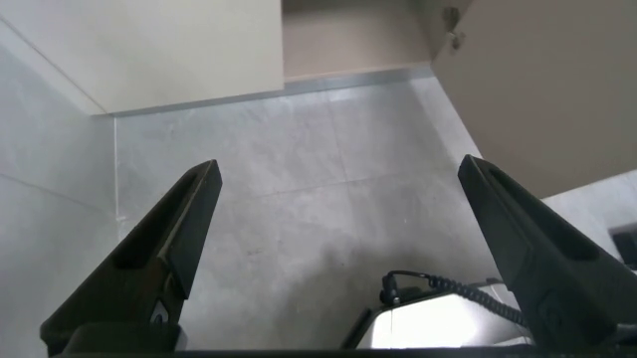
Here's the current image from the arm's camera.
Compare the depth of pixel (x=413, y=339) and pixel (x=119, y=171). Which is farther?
Pixel (x=119, y=171).
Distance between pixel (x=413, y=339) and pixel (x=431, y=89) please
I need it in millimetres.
~695 millimeters.
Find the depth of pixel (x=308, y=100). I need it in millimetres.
~883 millimeters.
